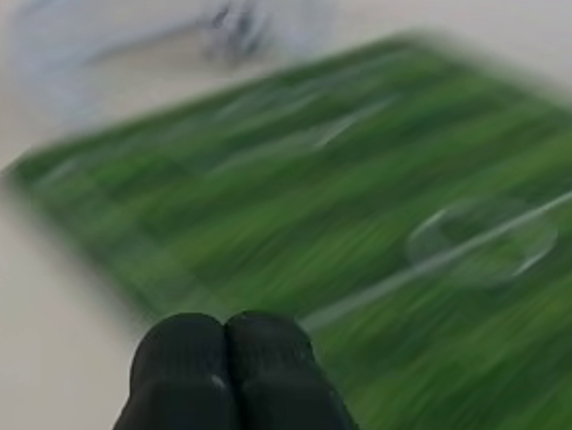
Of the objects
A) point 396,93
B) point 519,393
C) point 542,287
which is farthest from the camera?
point 396,93

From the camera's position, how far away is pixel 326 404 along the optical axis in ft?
0.248

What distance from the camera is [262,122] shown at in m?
0.287

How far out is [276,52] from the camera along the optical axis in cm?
34.0

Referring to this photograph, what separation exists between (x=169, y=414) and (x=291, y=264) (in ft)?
0.492

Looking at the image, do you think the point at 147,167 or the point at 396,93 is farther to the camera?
the point at 396,93

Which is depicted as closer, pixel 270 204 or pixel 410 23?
pixel 270 204

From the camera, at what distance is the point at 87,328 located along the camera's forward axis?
0.195 meters

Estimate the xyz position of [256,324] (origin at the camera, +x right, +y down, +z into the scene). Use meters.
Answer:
(-0.003, 0.012, 0.092)

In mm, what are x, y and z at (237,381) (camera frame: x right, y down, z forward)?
(-5, 17, 81)

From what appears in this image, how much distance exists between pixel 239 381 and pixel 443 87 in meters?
0.250

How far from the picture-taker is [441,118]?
0.966ft

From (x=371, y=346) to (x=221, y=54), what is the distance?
0.176 m

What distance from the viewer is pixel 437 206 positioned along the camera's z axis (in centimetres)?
24.8

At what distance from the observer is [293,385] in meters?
0.078

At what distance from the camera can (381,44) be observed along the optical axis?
13.75 inches

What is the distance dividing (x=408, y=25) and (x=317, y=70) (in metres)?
0.062

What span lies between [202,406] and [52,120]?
0.751 feet

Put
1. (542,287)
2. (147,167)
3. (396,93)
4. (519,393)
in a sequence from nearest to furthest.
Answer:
(519,393), (542,287), (147,167), (396,93)

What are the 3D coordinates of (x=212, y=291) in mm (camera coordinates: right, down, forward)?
(-19, 20, 209)

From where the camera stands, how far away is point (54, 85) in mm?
305

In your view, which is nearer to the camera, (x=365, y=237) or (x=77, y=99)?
(x=365, y=237)

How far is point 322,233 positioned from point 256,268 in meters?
0.025
